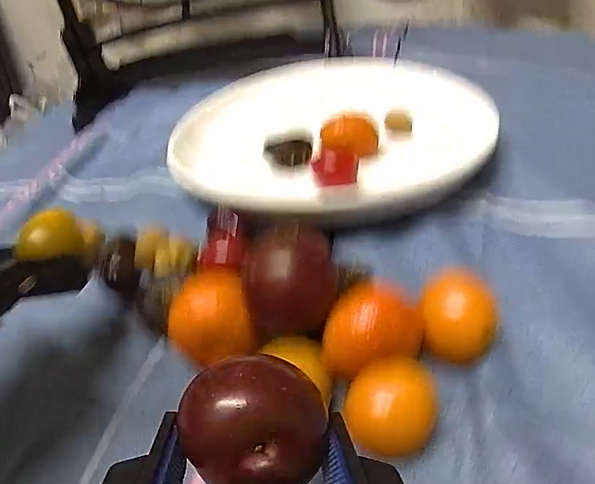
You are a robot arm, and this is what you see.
Depth check: which is nearer the camera, the spot at pixel column 91, row 437 or the spot at pixel column 457, row 120? Tell me briefly.

The spot at pixel column 91, row 437 is closer to the camera.

Depth estimate for the spot at pixel column 357, row 147, please. Tell me briefly.

31.7 centimeters from the camera.

distance camera the spot at pixel column 149, row 267
Tell me briefly.

Estimated at 24.8 centimeters.

